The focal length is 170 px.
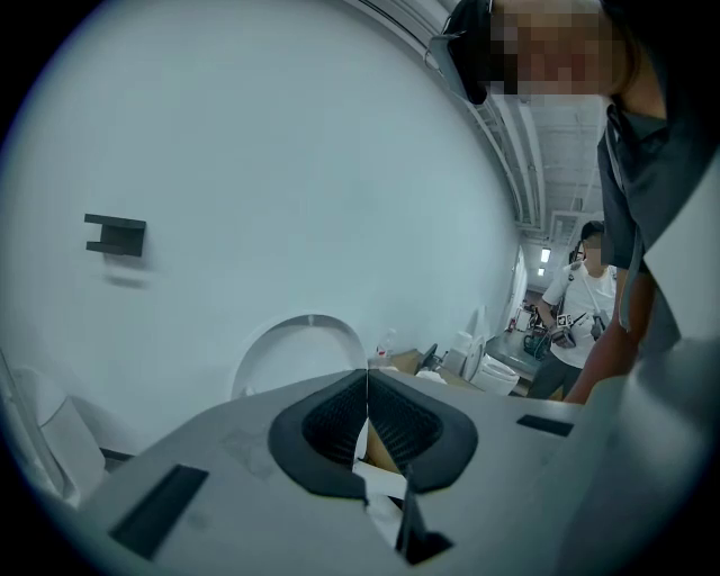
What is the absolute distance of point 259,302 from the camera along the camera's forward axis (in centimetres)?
50.5

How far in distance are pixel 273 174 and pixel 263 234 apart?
0.625ft

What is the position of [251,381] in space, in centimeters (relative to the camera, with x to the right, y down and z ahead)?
(-22.4, 19.5, 29.1)

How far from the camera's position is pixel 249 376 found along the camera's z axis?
286mm

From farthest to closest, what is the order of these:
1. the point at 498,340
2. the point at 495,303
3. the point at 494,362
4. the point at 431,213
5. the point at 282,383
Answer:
1. the point at 498,340
2. the point at 495,303
3. the point at 494,362
4. the point at 431,213
5. the point at 282,383

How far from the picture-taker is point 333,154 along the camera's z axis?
51.5 centimetres

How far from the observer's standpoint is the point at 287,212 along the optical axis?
0.492 metres

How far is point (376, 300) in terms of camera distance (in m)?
0.776

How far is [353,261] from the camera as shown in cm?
66.5

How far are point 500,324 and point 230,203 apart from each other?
391.6cm

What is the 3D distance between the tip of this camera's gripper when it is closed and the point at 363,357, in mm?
369

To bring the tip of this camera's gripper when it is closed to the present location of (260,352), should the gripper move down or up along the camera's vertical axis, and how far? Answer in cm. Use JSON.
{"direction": "down", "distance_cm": 7.7}

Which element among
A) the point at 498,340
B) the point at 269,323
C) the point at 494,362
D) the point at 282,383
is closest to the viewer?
the point at 269,323

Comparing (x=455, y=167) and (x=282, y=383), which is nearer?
(x=282, y=383)

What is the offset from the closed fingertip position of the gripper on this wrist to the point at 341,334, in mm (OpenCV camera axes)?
(-56, 69, 323)

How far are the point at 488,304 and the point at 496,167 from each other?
1.647 meters

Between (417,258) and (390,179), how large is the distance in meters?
0.418

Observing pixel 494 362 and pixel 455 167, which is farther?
pixel 494 362

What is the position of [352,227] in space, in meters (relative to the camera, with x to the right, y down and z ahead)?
(-0.027, -0.229, 0.627)

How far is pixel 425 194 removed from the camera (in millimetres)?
807

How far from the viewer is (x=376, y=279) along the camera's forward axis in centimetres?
74.8

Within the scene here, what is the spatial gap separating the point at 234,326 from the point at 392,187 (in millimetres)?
817

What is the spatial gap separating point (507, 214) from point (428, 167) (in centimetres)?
199.4

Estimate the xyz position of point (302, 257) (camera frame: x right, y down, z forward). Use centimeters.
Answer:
(-19.5, -10.4, 55.3)

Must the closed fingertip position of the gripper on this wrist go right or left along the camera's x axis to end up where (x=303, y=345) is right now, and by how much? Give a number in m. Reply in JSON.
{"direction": "left", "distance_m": 0.140}

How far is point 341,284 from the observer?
2.157ft

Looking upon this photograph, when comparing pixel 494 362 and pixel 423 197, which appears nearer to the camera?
pixel 423 197
